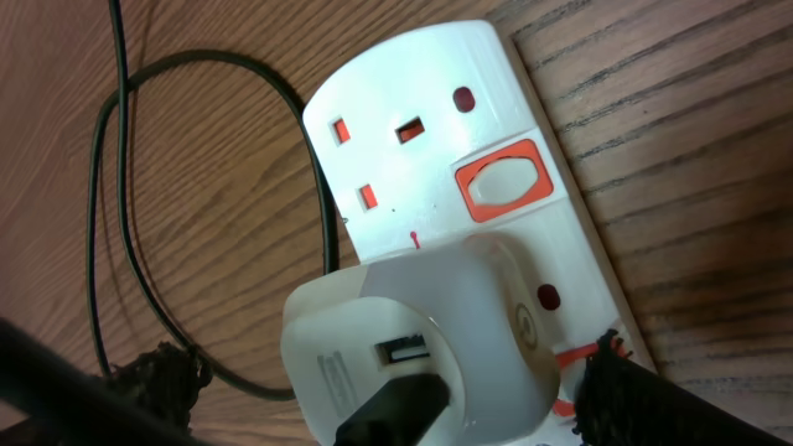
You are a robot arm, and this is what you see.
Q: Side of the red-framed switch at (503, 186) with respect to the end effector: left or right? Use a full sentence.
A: Relative to the gripper, the red-framed switch at (503, 186) is on the right.
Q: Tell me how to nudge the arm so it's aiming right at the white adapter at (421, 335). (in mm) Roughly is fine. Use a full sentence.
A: The planar move that aligns the end effector with the white adapter at (421, 335) is 6mm to the right and 16mm up.
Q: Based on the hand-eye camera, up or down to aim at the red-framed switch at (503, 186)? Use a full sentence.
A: For pointing at the red-framed switch at (503, 186), the required shift in the wrist image is up.
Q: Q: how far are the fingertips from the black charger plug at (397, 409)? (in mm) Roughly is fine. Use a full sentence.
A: The distance separating the black charger plug at (397, 409) from the fingertips is 24mm.
